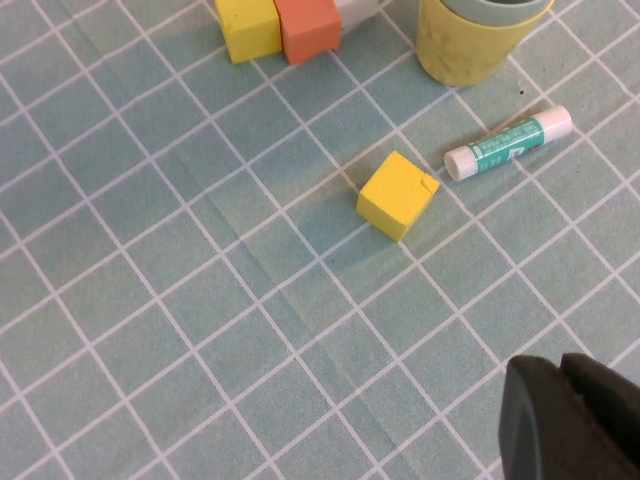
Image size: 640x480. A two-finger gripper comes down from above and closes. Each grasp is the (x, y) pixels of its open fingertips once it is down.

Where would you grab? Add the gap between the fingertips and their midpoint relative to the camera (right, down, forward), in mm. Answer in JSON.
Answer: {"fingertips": [[357, 177], [431, 230]], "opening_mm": 57, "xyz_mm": [45, -28, 383]}

